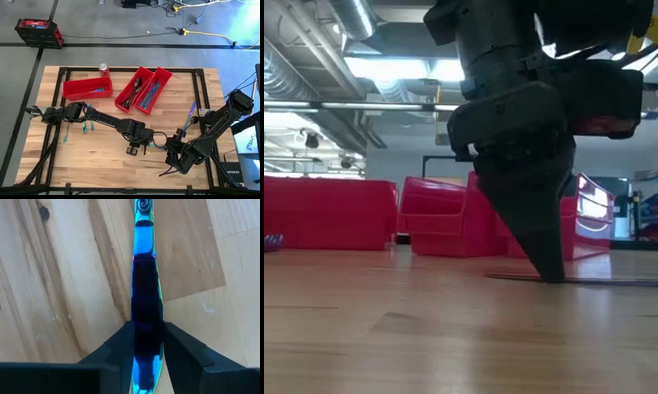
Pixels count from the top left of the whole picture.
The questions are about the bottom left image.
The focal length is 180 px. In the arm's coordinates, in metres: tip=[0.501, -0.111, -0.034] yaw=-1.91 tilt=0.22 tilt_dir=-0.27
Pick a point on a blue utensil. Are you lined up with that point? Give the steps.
Blue utensil: pixel (146, 281)
Going straight down, the gripper lands at: (146, 330)
Gap right in the picture: about -0.001 m
Gap up in the picture: about 0.030 m
Picture right, in the arm's axes = (cos(yaw), sin(yaw)) = (cos(-1.91), sin(-1.91)) = (-0.333, -0.943)
Picture up, in the arm's axes = (-sin(yaw), cos(yaw)) = (0.943, -0.333)
Move = gap right * picture right + gap up * picture up = -0.001 * (-0.333, -0.943) + 0.030 * (0.943, -0.333) = (0.029, -0.009) m
Target = tip + move = (0.501, -0.111) + (0.029, -0.009) = (0.530, -0.120) m
Length of the move = sqrt(0.029^2 + (-0.009)^2) = 0.030 m
Lined up (within 0.02 m)? 0.030 >= 0.02, so no
